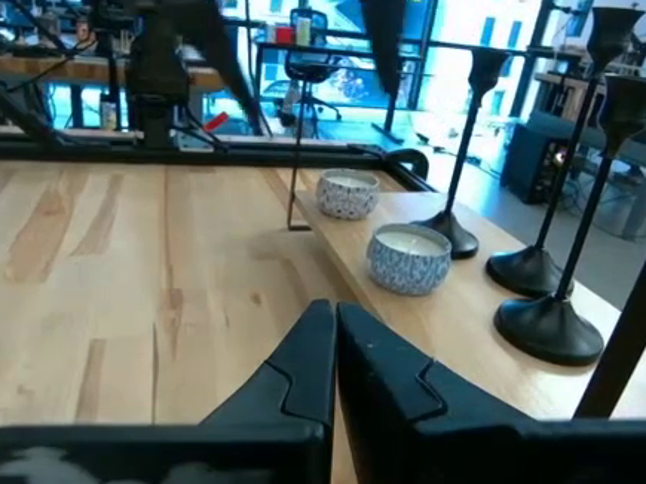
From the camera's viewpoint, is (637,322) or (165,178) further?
(165,178)

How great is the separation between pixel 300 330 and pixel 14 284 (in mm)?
387

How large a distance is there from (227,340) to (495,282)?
0.706 feet

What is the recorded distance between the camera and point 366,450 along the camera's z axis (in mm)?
80

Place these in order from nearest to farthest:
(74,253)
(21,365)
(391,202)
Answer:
(21,365) → (74,253) → (391,202)

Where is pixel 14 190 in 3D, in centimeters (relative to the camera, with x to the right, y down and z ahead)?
(-36.7, -6.1, 55.3)

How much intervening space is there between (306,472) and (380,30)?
275 mm

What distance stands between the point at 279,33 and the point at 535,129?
6.689 ft

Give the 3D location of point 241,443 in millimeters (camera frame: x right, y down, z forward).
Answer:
(-6, 15, 35)

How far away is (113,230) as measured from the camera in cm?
49.5

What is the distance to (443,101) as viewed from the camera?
4.409 meters

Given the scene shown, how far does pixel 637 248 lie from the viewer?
2.963 meters

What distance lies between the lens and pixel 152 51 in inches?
23.93

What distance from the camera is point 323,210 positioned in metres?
0.479

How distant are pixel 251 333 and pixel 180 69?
0.425 meters

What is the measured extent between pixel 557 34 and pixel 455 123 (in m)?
1.068

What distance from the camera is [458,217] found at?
529 mm

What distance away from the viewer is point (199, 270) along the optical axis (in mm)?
442

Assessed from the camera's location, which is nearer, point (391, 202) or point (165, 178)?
point (391, 202)

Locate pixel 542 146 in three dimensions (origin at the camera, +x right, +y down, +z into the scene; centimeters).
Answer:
(150.2, -65.5, 337.9)

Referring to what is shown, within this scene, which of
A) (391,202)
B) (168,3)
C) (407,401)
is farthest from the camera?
(391,202)

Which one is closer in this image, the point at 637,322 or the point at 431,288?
the point at 637,322

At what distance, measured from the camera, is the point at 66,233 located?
0.474 metres
